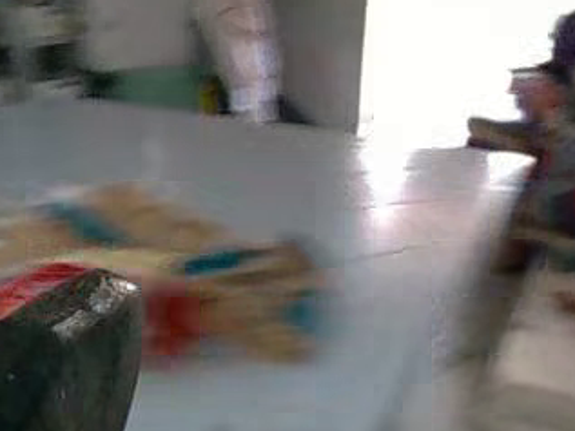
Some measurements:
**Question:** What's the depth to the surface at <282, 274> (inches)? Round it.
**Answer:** It's 19 inches away.

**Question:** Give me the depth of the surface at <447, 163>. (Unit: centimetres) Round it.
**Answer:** 92 centimetres or so.

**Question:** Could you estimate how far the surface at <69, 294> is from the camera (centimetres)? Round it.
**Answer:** Estimated at 9 centimetres.

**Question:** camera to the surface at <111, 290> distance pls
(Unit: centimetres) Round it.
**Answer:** Around 10 centimetres.

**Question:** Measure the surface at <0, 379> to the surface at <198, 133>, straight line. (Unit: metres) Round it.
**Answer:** The distance is about 0.98 metres.

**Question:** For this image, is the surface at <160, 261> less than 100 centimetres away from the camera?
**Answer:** yes

